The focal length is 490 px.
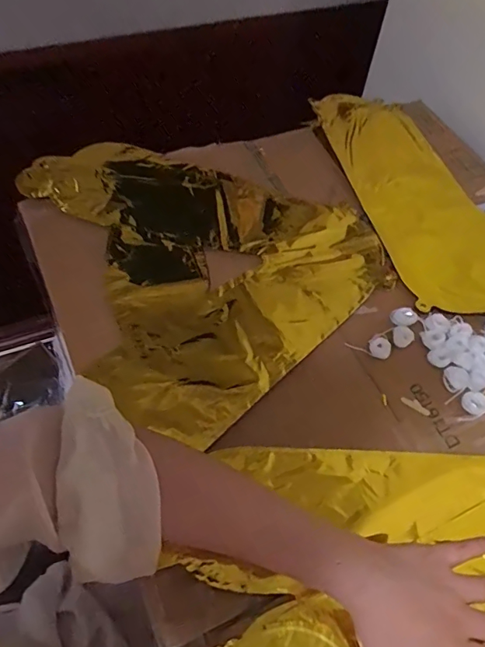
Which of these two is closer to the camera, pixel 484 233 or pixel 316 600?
pixel 316 600

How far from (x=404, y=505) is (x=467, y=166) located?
0.480 m

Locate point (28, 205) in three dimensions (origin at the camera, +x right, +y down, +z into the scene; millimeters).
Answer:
(-252, -139, 576)

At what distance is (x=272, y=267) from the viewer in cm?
51.3

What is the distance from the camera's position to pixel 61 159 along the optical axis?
1.955 feet

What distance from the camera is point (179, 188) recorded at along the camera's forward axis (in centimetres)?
57.5

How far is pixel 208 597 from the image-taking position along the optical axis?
36.1 cm

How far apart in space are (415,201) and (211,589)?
48.0cm

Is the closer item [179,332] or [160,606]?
[160,606]

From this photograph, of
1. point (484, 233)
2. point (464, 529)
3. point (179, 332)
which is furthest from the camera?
point (484, 233)

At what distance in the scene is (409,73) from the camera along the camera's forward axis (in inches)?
37.28

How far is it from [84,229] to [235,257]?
0.191 meters

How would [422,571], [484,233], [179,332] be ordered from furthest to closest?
[484,233] > [179,332] > [422,571]

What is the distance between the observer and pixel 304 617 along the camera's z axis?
1.164 ft

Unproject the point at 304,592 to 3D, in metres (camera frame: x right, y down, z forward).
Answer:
(0.046, 0.200, 0.363)

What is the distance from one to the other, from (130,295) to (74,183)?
0.574 feet

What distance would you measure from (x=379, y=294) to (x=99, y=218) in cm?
32.0

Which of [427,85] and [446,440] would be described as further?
[427,85]

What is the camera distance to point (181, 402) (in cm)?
43.0

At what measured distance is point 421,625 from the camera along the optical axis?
33.0cm

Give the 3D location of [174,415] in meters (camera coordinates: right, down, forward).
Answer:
(-0.059, 0.080, 0.423)

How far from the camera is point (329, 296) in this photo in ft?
1.623

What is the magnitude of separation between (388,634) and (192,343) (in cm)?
27.7
